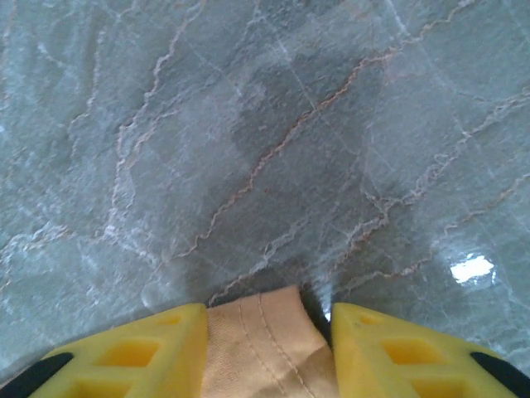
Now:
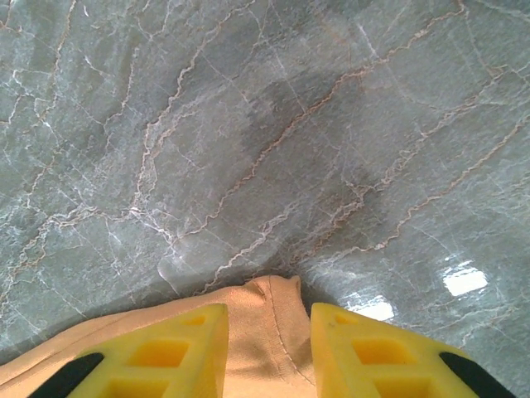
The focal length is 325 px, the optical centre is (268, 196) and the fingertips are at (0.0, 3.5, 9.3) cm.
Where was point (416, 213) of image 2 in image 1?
[454, 231]
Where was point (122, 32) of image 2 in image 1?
[83, 12]
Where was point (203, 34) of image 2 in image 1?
[183, 11]
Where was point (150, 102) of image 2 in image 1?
[122, 99]
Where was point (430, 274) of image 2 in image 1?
[469, 304]
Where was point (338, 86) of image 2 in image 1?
[356, 74]
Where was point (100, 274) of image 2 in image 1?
[75, 303]
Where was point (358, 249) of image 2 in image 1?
[380, 275]
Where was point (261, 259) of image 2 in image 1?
[263, 286]
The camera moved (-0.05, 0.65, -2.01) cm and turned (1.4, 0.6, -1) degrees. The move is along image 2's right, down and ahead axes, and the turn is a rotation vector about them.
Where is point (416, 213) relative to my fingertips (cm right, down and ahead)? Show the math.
Same point in image 1: (454, 231)
Lens distortion: small
Corrected for the turn = (454, 231) rotated by (-1.4, -0.6, 1) degrees = (449, 242)
Disparity in x = 449 - 416 = 33 px
Pixels from centre = 449 - 268 = 181 px
Depth = (focal length * move right - pixels from centre * move ahead) / disparity = (325 * (-0.05) - 181 * (-2.01)) / 33 = (-16.25 - (-363.81)) / 33 = 347.56 / 33 = 10.5 cm
Right of the camera = (x - centre x) * depth / focal length = (416 - 268) * 10.5 / 325 = 4.8 cm
Down from the camera = (y - centre y) * depth / focal length = (213 - 196) * 10.5 / 325 = 0.5 cm
Offset = (right, down, depth) - fingertips = (4.8, 0.5, 10.5) - (0.0, 3.5, 9.3) = (4.8, -3.0, 1.2) cm
Is that point where the fingertips would close? no
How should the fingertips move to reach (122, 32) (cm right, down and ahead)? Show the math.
Same point in image 1: (83, 12)
Lens distortion: small
Corrected for the turn = (83, 12) rotated by (-1.4, -0.6, 1) degrees = (84, 18)
Disparity in x = 84 - 122 = -38 px
Pixels from centre = 84 - 268 = -184 px
Depth = (focal length * move right - pixels from centre * move ahead) / disparity = (325 * (-0.05) - (-184) * (-2.01)) / (-38) = (-16.25 - 369.84) / (-38) = -386.09 / (-38) = 10.2 cm
Right of the camera = (x - centre x) * depth / focal length = (122 - 268) * 10.2 / 325 = -4.6 cm
Down from the camera = (y - centre y) * depth / focal length = (32 - 196) * 10.2 / 325 = -5.1 cm
Offset = (right, down, depth) - fingertips = (-4.6, -5.1, 10.2) - (0.0, 3.5, 9.3) = (-4.6, -8.6, 0.9) cm
Is that point where the fingertips would close? no
